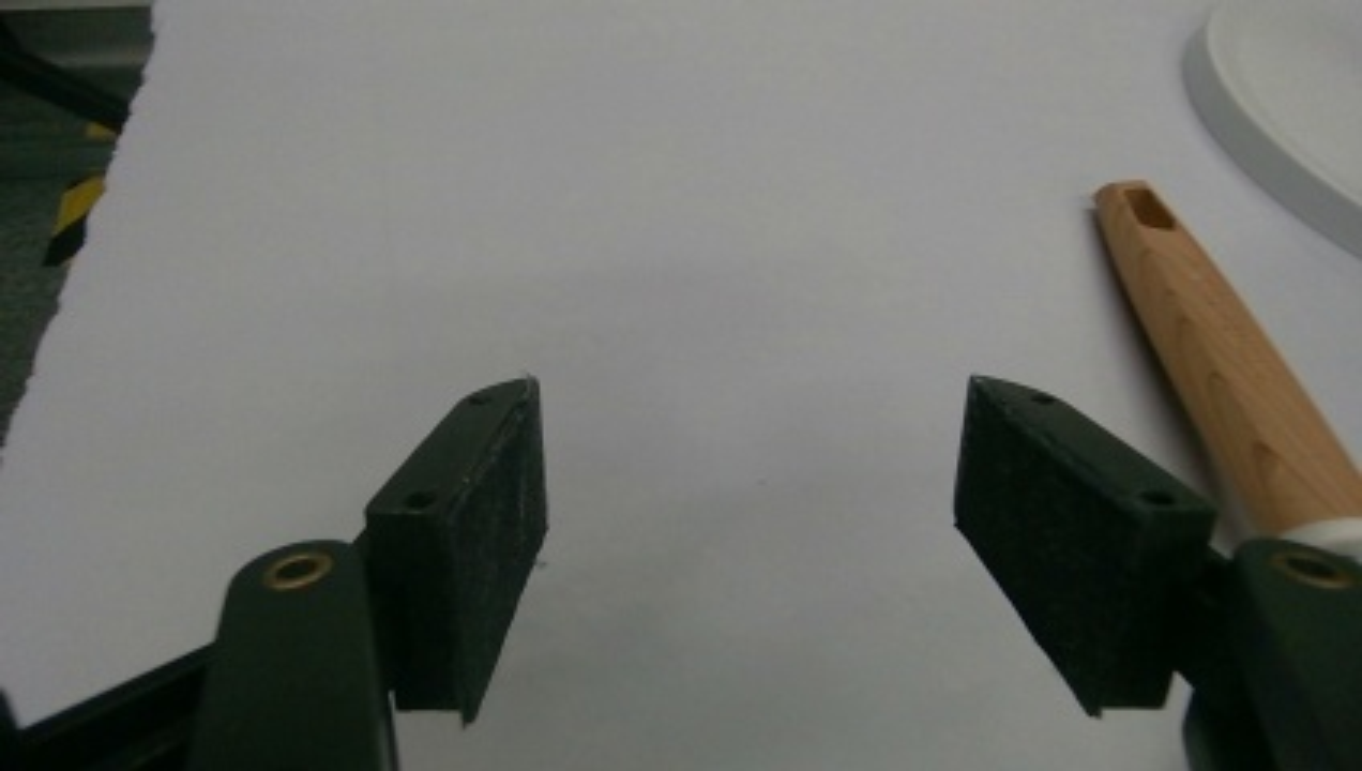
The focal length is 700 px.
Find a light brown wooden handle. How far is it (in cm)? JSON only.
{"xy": [1280, 454], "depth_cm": 13.6}
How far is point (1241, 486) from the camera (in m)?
0.14
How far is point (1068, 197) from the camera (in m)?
0.22
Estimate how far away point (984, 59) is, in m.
0.26
